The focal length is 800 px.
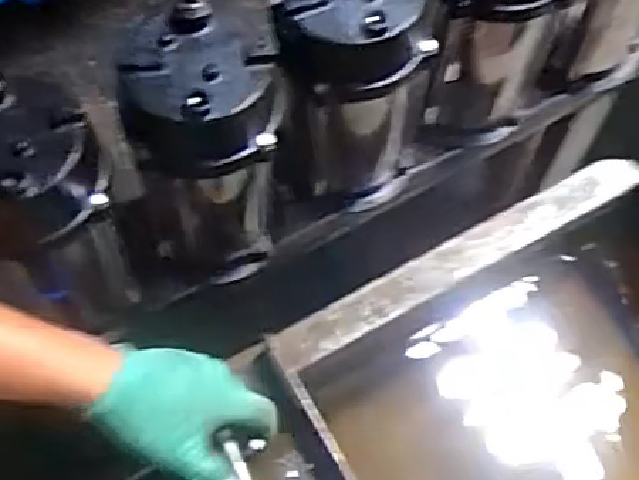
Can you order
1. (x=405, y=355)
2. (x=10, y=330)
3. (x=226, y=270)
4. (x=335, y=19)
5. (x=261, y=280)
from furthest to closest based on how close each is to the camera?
(x=261, y=280) → (x=405, y=355) → (x=226, y=270) → (x=335, y=19) → (x=10, y=330)

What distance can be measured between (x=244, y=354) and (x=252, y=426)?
0.141m

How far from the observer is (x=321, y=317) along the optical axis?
0.756 m

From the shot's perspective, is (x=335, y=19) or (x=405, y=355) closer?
(x=335, y=19)

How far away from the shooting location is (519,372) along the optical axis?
90.0 cm

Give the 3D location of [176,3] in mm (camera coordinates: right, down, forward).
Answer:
(-103, -172, 571)

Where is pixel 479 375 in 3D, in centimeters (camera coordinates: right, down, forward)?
(17.4, 14.7, 88.7)

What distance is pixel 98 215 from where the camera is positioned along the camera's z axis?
1.909 feet

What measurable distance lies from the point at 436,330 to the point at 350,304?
0.139 metres

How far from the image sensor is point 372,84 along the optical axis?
62.9 centimetres

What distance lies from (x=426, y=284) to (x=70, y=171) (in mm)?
370

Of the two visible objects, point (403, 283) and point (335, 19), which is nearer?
point (335, 19)

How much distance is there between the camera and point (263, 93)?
559mm

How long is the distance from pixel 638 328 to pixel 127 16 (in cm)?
74.4

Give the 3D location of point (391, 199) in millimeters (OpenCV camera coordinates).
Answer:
(74, -42, 835)

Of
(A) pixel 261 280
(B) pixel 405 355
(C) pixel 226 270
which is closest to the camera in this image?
(C) pixel 226 270

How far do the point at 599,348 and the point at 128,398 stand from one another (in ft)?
2.207

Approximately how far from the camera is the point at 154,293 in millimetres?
791

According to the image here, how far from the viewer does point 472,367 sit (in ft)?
2.889

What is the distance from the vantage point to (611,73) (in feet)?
2.849

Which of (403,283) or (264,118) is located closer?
(264,118)

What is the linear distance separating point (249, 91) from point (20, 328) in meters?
0.226

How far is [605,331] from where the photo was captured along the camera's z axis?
3.413 feet
